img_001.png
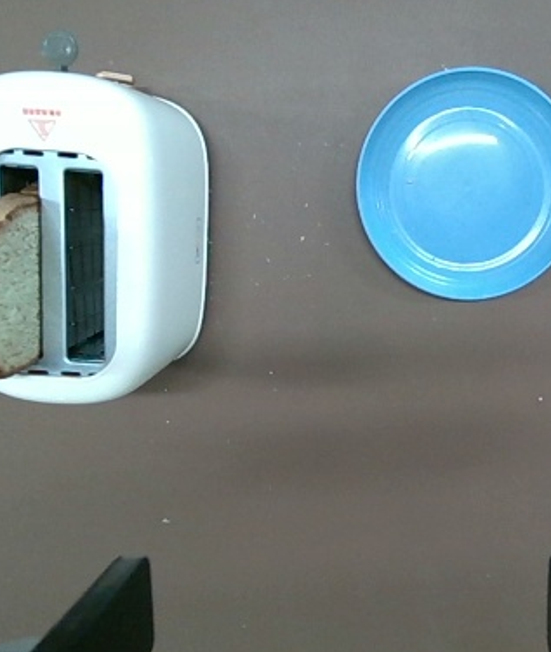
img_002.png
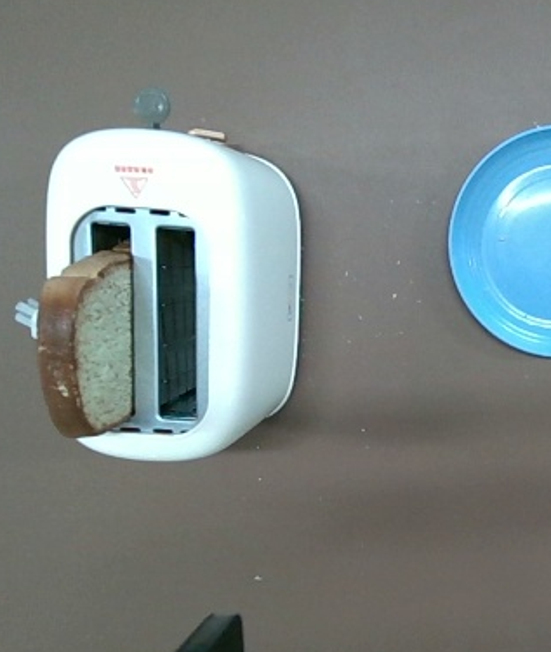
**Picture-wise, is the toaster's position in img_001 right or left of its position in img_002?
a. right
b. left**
b

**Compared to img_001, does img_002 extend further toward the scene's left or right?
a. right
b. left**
b

